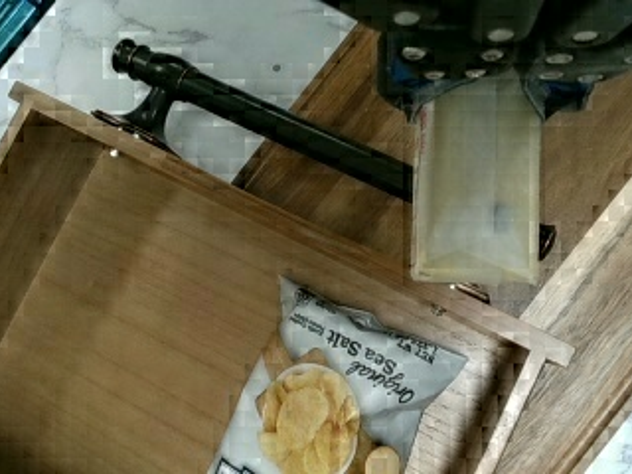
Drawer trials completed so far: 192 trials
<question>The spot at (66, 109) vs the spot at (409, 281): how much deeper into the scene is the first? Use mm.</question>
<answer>69 millimeters</answer>
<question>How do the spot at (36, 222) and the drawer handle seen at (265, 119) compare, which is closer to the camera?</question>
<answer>the drawer handle seen at (265, 119)</answer>
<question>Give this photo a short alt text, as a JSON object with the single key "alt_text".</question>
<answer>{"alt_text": "A gripper above an open wooden drawer with a bag of sea salt chips inside"}</answer>
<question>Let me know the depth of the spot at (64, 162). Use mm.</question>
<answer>460 millimeters</answer>
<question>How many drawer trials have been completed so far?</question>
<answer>So far, 192 trials have been completed.</answer>
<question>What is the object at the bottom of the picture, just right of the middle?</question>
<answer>a bag of chips</answer>
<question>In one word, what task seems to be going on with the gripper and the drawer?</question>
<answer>Storage</answer>
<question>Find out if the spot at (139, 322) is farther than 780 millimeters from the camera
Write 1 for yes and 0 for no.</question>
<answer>0</answer>
